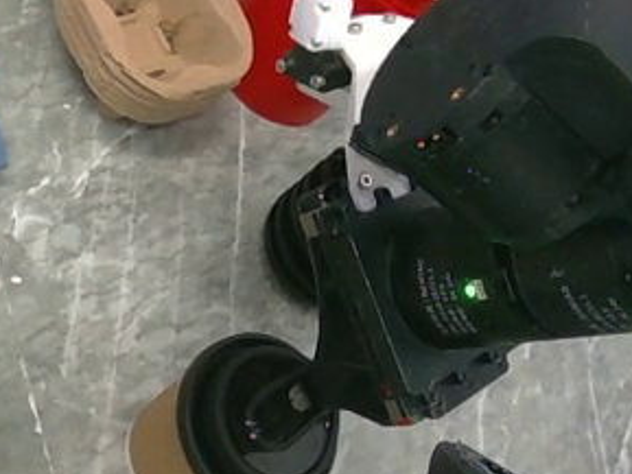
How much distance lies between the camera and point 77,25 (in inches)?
19.17

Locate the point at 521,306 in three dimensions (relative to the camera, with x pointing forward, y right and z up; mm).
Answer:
(288, 66, -23)

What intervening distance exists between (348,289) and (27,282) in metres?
0.220

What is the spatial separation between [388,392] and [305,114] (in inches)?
12.89

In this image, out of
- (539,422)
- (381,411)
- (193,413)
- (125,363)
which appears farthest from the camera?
(539,422)

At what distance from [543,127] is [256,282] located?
1.166ft

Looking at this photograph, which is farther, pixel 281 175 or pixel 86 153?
pixel 281 175

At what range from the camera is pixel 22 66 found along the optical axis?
1.698ft

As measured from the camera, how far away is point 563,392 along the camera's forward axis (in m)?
0.713

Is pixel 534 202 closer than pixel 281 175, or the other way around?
pixel 534 202

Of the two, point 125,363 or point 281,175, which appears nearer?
point 125,363

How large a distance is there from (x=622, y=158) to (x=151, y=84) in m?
0.309

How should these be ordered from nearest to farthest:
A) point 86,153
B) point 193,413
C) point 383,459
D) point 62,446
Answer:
point 193,413, point 62,446, point 86,153, point 383,459

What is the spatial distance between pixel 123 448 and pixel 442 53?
1.036 ft

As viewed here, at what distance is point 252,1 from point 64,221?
199mm

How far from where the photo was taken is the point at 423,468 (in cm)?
59.2

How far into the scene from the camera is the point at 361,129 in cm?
24.7

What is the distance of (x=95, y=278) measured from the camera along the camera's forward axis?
0.493 metres

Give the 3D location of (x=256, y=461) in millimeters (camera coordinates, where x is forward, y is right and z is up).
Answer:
(386, -27, -104)

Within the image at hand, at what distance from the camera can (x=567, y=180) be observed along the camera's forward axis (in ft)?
0.769

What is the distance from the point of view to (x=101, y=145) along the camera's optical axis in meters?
0.531

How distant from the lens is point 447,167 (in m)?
0.232

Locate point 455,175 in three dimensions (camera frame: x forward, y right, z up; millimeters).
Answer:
(234, 36, 15)
